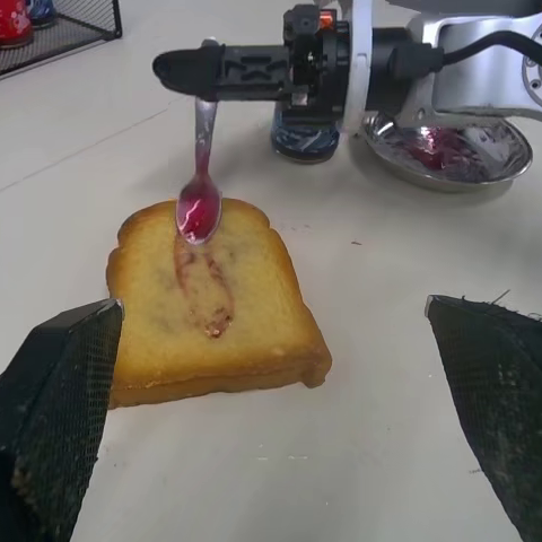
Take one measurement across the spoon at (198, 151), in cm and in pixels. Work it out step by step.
True span ≈ 8.5 cm
Edges: (198, 98), (198, 243)
Apparent span = 243 − 98 = 145 px
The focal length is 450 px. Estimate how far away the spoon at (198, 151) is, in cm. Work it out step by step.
Depth = focal length × true span / apparent span = 450 × 8.5 / 145 = 26.4 cm
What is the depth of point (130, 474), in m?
0.19
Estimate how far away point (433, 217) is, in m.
0.32
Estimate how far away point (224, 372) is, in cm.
20.7
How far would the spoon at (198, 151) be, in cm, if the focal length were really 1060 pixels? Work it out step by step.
Depth = focal length × true span / apparent span = 1060 × 8.5 / 145 = 62.1 cm
